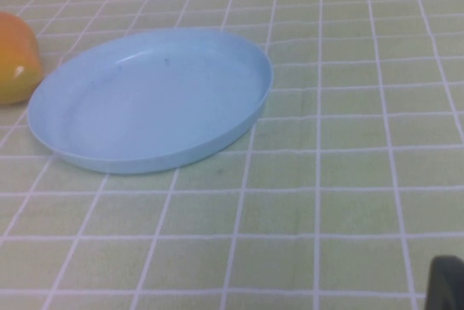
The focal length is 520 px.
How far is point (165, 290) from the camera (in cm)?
28.9
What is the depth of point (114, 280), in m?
0.298
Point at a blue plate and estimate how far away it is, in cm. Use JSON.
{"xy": [153, 95], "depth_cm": 44.4}
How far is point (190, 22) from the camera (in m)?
0.554
